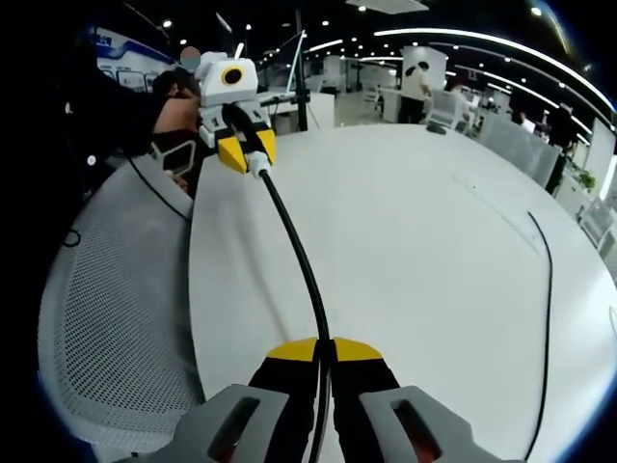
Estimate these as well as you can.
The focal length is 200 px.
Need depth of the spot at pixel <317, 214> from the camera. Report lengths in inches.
About 12.3 inches.

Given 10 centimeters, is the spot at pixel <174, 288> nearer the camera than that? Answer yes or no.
No.

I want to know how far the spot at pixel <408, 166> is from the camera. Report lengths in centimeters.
About 43.6 centimeters.

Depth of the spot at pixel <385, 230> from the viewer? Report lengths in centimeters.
About 28.1 centimeters.

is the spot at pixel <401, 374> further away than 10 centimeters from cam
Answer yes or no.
Yes.

